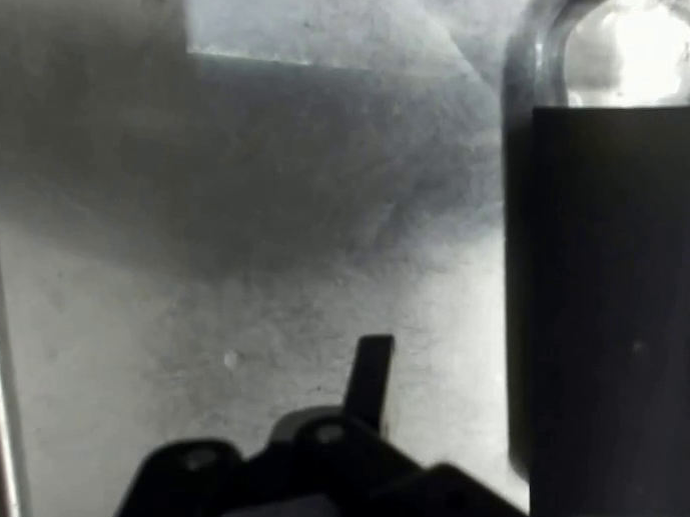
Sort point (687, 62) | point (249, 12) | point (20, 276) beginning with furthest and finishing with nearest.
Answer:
point (20, 276), point (249, 12), point (687, 62)

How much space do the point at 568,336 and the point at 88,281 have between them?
7.48 inches

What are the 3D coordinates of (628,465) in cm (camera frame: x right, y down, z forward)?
(9.1, 6.7, 22.3)

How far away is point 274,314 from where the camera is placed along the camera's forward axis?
0.304 meters

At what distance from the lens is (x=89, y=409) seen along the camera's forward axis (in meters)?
0.319

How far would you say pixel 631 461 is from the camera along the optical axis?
22.2cm

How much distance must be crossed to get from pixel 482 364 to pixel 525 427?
0.031 m

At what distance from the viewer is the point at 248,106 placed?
286 mm

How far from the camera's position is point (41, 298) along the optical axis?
12.14 inches

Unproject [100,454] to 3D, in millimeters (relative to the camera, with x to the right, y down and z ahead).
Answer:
(-100, 82, 322)

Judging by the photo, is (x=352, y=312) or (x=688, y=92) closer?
(x=688, y=92)

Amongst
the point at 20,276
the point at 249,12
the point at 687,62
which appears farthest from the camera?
the point at 20,276

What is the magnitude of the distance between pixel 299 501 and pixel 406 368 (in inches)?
7.43

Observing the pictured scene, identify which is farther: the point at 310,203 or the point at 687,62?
the point at 310,203

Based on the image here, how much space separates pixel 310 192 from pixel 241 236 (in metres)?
0.033

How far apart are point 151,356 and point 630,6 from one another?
22.5cm

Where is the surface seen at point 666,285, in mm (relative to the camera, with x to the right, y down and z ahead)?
(94, 8, 205)

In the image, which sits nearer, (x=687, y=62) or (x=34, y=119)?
(x=687, y=62)

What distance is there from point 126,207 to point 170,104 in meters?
0.044

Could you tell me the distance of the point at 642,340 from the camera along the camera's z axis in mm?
211

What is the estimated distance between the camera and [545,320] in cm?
23.2

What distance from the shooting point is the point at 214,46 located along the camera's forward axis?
0.282m

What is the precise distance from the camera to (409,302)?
0.959 feet
